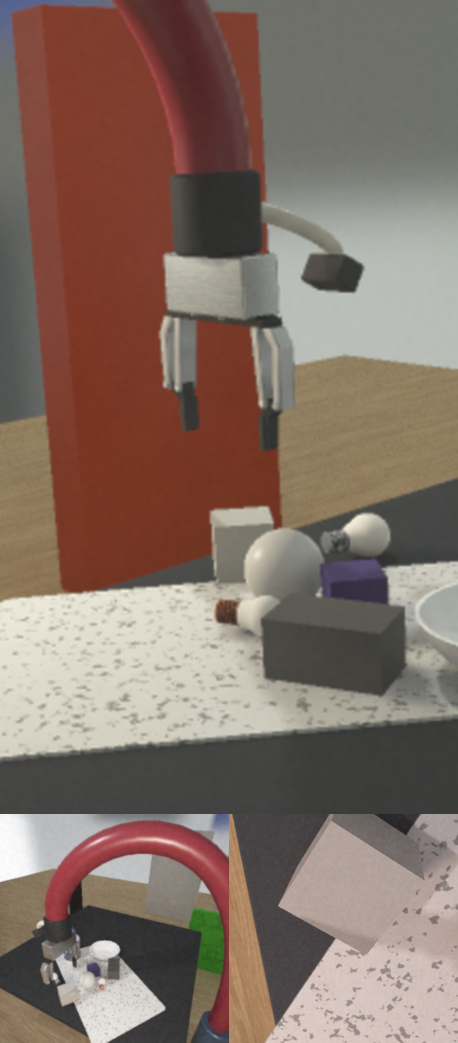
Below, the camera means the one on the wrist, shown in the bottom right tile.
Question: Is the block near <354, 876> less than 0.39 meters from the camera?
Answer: Yep

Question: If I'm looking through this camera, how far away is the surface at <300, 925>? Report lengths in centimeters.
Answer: Roughly 25.1 centimeters

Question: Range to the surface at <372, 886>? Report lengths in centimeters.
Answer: Roughly 18.2 centimeters

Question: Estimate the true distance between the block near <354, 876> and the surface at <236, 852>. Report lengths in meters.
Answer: Roughly 1.046 meters

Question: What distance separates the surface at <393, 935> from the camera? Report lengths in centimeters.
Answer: Roughly 24.5 centimeters

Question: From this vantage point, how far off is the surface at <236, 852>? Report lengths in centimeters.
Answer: Roughly 117.2 centimeters

